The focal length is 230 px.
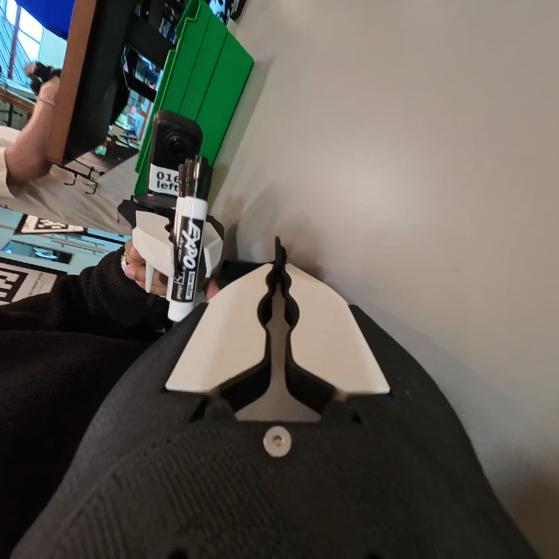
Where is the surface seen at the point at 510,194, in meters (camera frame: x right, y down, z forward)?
(0.097, -0.036, 0.098)

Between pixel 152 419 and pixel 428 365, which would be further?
pixel 428 365

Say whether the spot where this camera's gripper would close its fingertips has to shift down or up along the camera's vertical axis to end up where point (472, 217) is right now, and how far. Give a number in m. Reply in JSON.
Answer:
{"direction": "up", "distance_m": 0.021}

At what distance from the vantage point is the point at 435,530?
4.0cm

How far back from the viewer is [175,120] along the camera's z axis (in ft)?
0.728

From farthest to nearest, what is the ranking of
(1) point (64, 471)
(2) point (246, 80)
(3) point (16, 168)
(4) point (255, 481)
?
(3) point (16, 168)
(2) point (246, 80)
(1) point (64, 471)
(4) point (255, 481)

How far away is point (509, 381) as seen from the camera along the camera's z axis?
0.284 feet

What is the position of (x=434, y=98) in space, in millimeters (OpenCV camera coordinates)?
(87, -102, 132)

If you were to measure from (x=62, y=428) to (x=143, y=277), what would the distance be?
16.3 centimetres

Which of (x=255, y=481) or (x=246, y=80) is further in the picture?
(x=246, y=80)

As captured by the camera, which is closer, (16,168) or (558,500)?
(558,500)

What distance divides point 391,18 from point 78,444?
448mm

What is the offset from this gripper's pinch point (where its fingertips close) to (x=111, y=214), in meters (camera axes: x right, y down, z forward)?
(-0.553, -0.207, 0.627)

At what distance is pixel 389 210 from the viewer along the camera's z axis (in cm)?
13.9

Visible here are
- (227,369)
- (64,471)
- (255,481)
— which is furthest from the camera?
(64,471)

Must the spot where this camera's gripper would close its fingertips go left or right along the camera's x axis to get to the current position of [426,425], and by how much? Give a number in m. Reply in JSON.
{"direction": "right", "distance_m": 0.037}

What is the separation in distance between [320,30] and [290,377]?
33.6 cm

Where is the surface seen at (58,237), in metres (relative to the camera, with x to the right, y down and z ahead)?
(-3.969, -0.754, 4.204)

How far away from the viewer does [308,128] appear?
0.222 meters

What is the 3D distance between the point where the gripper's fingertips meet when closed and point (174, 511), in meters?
0.116

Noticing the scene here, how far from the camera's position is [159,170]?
24.9 centimetres

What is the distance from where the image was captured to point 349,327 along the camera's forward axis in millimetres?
86

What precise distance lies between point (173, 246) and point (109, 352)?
236 millimetres

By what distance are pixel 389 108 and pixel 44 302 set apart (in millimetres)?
504

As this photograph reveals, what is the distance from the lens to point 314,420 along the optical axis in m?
0.147

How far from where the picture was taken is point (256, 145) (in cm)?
30.2

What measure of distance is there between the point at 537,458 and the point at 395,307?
6.9 cm
